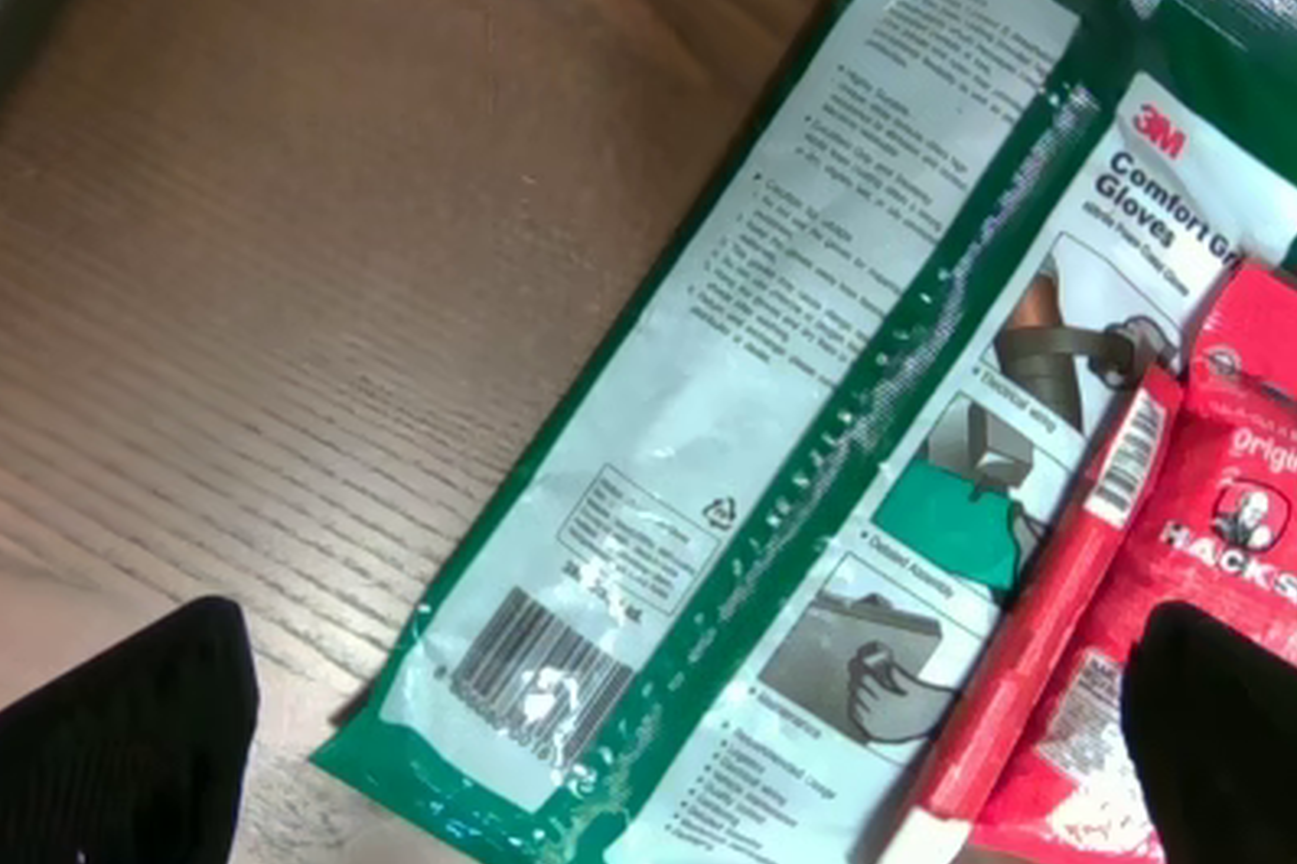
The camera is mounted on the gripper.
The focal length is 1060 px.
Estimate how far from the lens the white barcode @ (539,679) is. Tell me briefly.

Measured from the camera, the white barcode @ (539,679) is 25.9cm away.

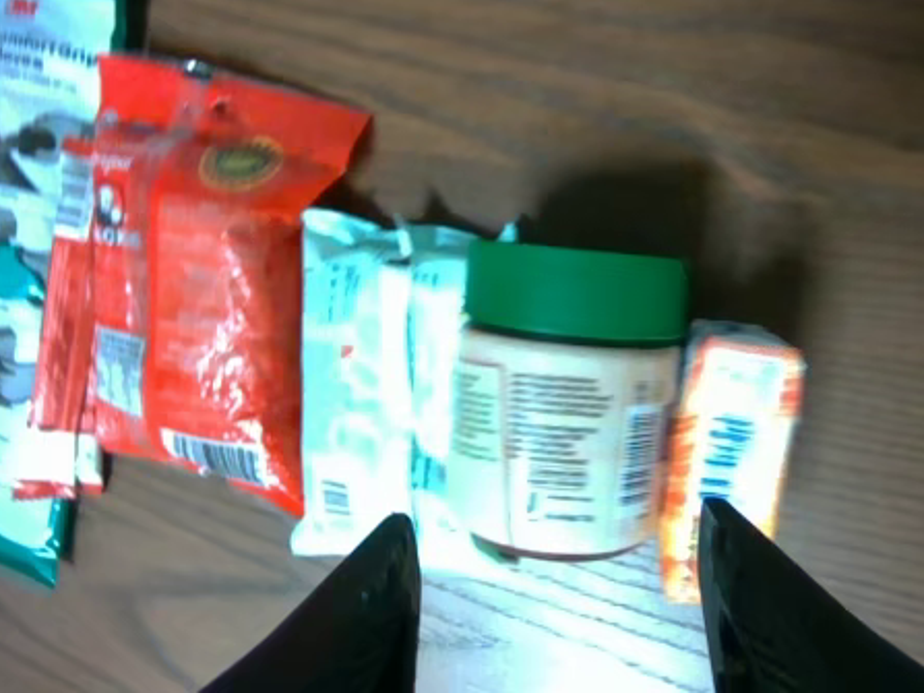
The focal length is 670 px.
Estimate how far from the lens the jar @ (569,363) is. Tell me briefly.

Measured from the camera, the jar @ (569,363) is 16.8cm away.

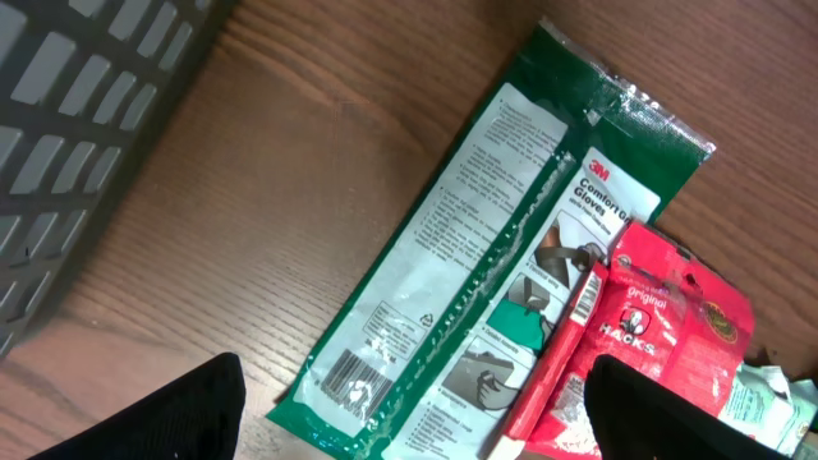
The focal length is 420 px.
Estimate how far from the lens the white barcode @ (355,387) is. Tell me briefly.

Measured from the camera, the white barcode @ (355,387) is 25.8cm away.

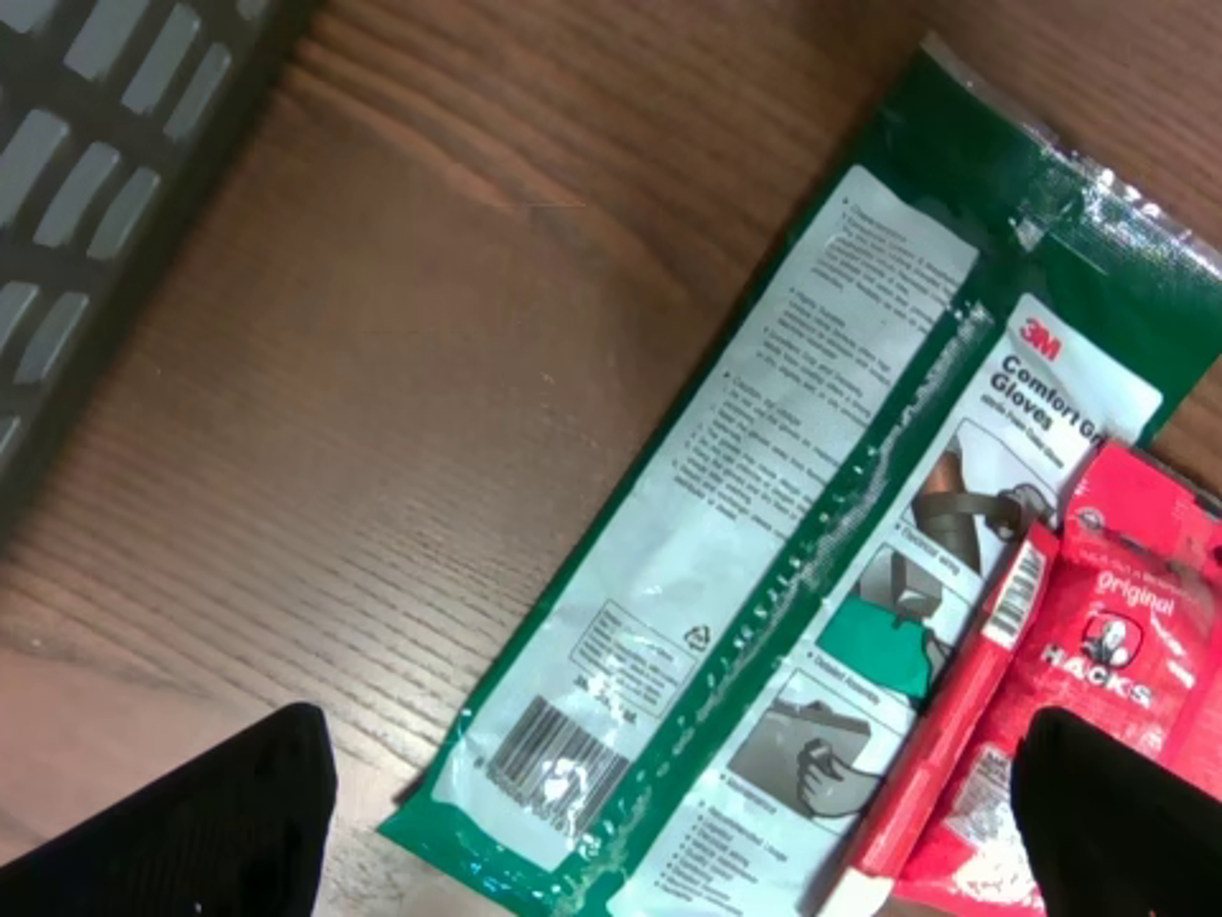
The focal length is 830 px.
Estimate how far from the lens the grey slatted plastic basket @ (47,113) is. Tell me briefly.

Measured from the camera, the grey slatted plastic basket @ (47,113) is 16.0cm away.

